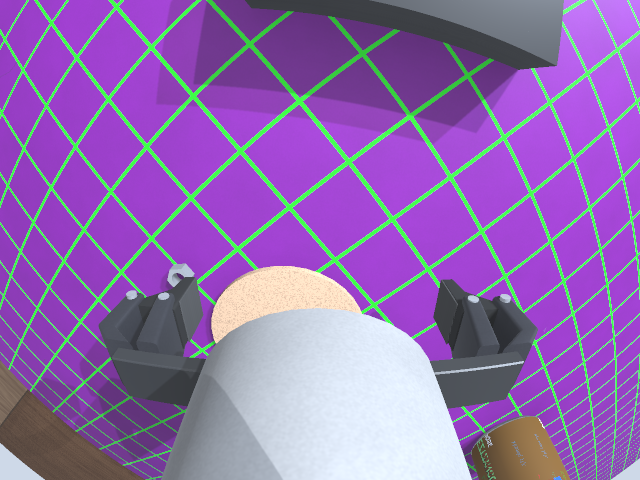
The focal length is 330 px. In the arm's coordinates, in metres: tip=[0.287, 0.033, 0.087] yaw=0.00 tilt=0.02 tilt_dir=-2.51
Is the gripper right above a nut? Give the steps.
Nut: at (180, 269)
Going straight down, the gripper lands at: (319, 266)
Offset right in the image ≈ -0.074 m
Offset up in the image ≈ 0.000 m
Image right, in the arm's axes = (cos(yaw), sin(yaw)) = (cos(0.00), sin(0.00)) = (1.000, 0.000)
Image up, in the arm's axes = (-sin(yaw), cos(yaw)) = (0.000, 1.000)
Move = offset right × image right + offset up × image up = -0.074 × (1.000, 0.000) + 0.000 × (0.000, 1.000) = (-0.074, 0.000) m
Target = tip + move = (0.287, 0.033) + (-0.074, 0.000) = (0.213, 0.033) m
Distance to move = √((-0.074)² + 0.000²) = 0.074 m
Lined up (within 0.02 m)? 0.074 ≥ 0.02, so no
